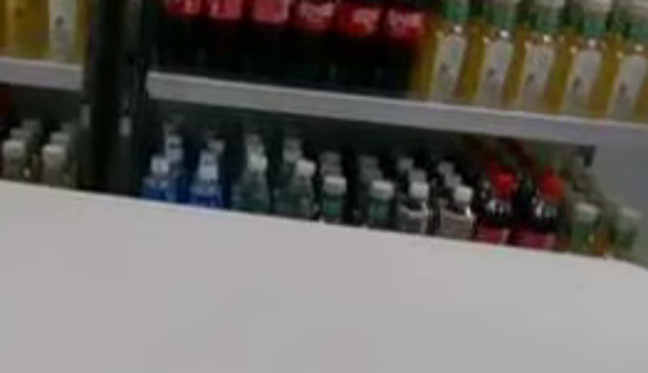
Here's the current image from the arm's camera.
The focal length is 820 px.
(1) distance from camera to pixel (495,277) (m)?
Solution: 0.628 m.
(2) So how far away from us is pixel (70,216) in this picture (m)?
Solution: Depth: 0.592 m.
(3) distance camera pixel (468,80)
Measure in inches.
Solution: Pixel (468,80) sits about 55.0 in away.
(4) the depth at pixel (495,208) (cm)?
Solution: Pixel (495,208) sits about 145.1 cm away.
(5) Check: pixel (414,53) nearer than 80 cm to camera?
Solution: No.
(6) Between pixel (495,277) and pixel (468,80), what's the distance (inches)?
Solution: 32.0 in
